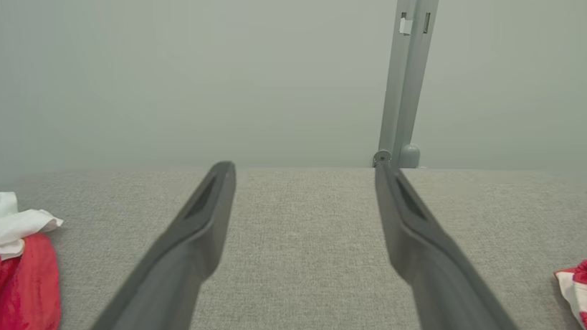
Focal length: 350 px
Operator: Work out which of point x=575, y=161 and point x=536, y=8 is closer to the camera.
Robot: point x=536, y=8
Operator: Need the farther of point x=575, y=180 and point x=1, y=310 from the camera.
Robot: point x=575, y=180
Operator: Depth to point x=8, y=18, please. Report lengths in centimeters. Leave out the unit.
Robot: 58.3
Operator: camera to point x=388, y=315 longer than camera to point x=64, y=123? (Y/N)
Robot: N
Operator: I need the actual distance from point x=1, y=310 to point x=575, y=180, not the on-screen one. Report lengths in centimeters. Leave out the unit.
Robot: 54.3
